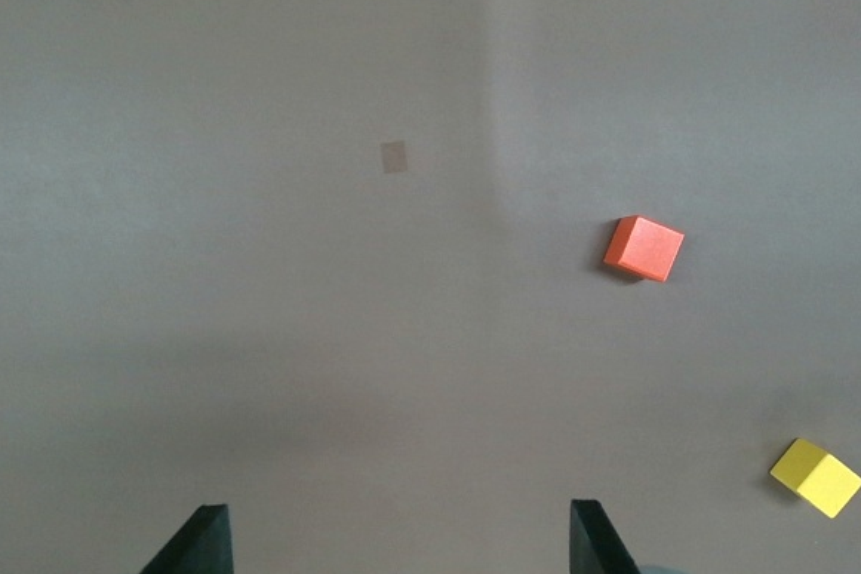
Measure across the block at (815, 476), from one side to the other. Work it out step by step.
True size ≈ 5.1 cm
Edge pixels: (801, 496), (833, 455)
Apparent size = √((833 - 801)² + (496 - 455)²) = 52 px
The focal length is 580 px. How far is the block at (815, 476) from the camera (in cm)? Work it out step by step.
Depth = focal length · true size / apparent size = 580 · 5.1 / 52 = 56.9 cm
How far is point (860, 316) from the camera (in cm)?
59.3
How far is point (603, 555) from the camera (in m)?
0.121
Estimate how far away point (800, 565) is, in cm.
61.9
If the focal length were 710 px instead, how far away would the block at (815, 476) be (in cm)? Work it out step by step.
Depth = focal length · true size / apparent size = 710 · 5.1 / 52 = 69.6 cm
